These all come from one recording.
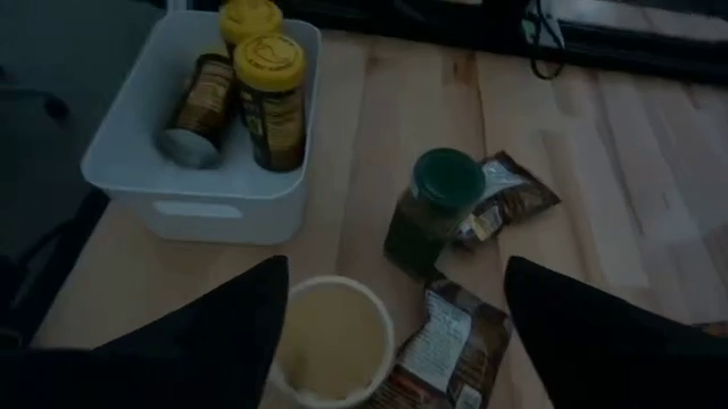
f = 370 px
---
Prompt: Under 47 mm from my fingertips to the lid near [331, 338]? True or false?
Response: False

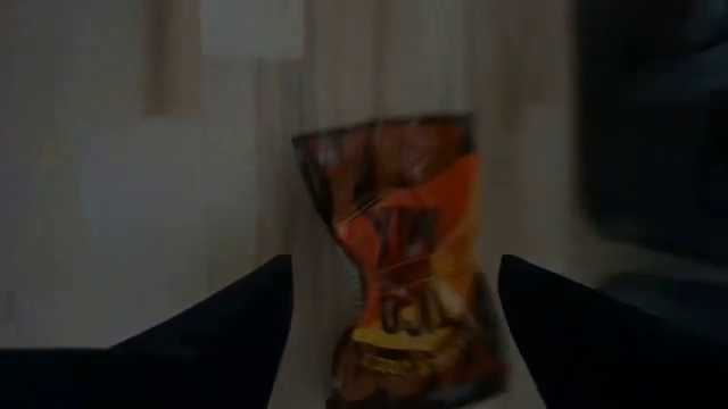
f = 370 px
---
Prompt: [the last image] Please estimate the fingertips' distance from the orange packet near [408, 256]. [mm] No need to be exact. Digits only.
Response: 43

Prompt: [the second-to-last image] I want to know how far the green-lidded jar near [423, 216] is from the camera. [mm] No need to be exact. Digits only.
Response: 231

